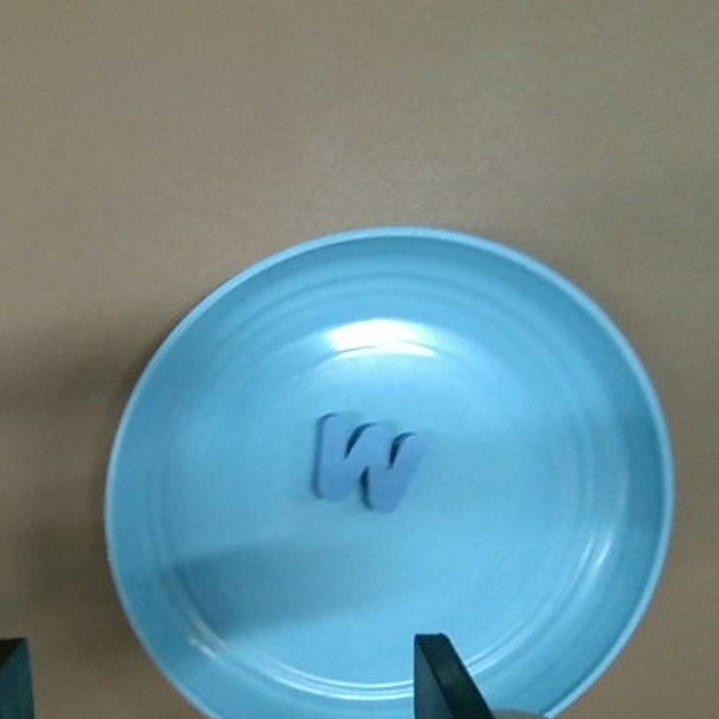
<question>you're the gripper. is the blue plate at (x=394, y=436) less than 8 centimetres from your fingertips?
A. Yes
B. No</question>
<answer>B</answer>
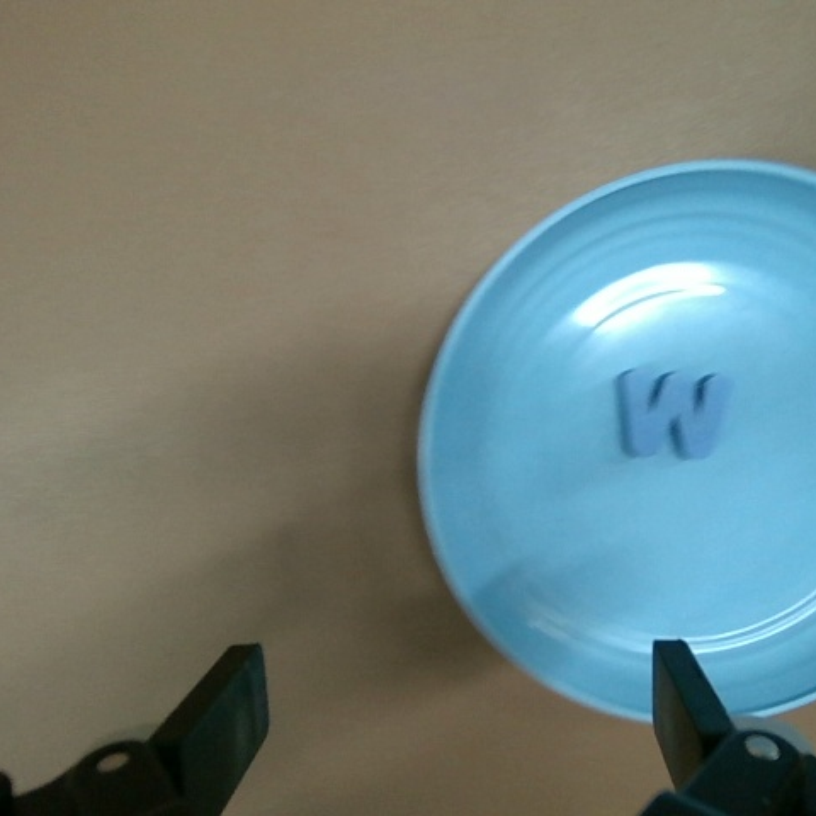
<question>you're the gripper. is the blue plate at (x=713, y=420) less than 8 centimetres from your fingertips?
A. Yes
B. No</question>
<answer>B</answer>
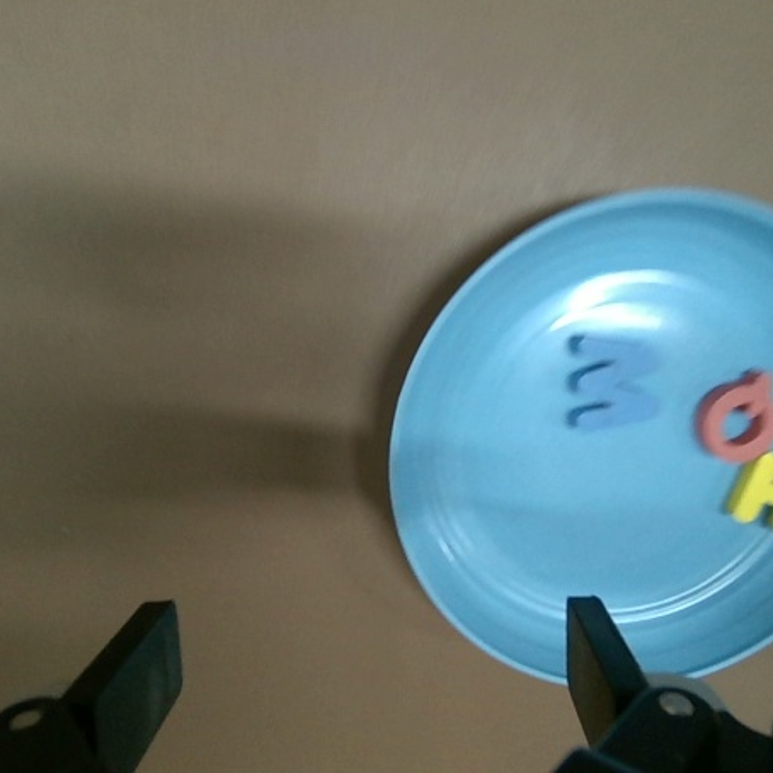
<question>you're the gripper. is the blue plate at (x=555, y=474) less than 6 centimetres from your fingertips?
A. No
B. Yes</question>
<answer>A</answer>
